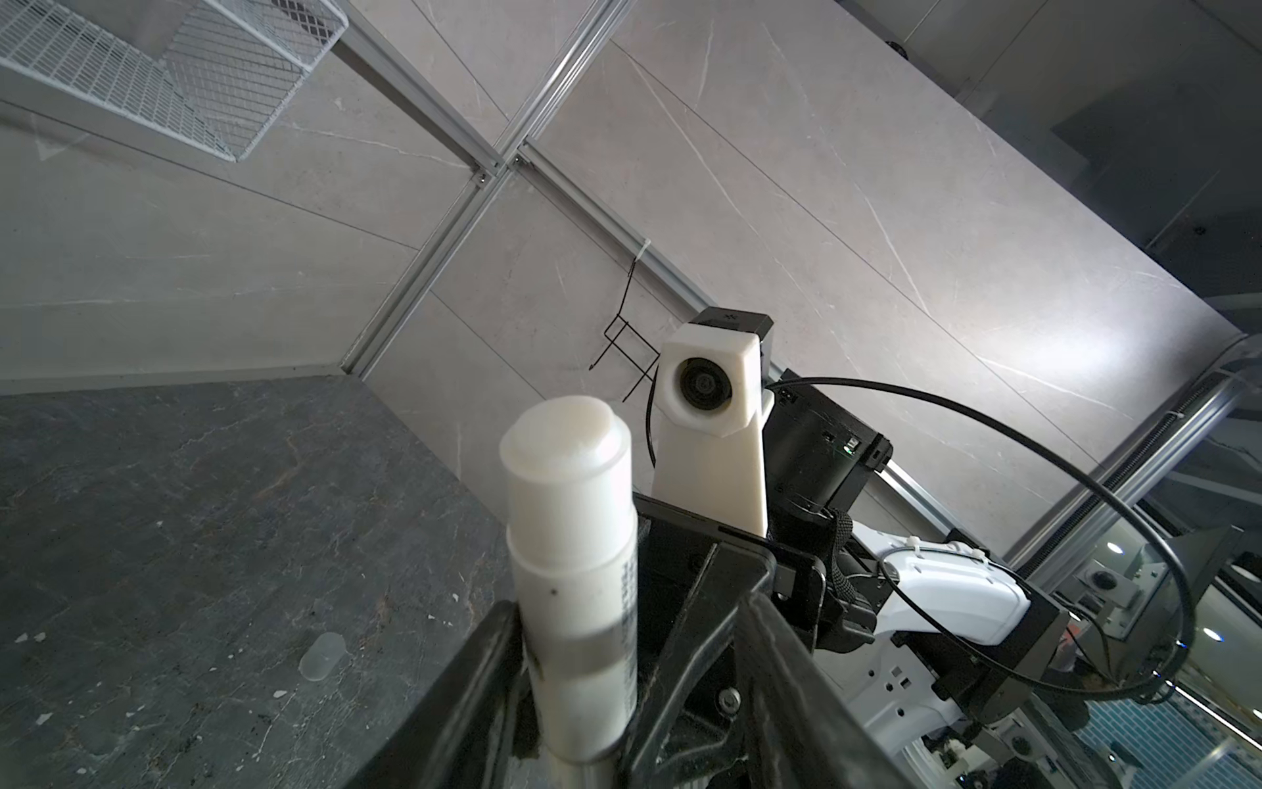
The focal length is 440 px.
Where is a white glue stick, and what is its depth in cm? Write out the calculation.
Pixel: (572, 688)
Opposite edges: (517, 594), (636, 585)
Size in pixels = √((636 - 517)² + (594 - 585)²) = 119 px
Physical size ≈ 2.3 cm
Depth = focal length · physical size / size in pixels = 440 · 2.3 / 119 = 8.5 cm
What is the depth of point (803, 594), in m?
0.16
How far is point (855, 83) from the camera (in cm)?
67.6
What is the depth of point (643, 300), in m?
0.74
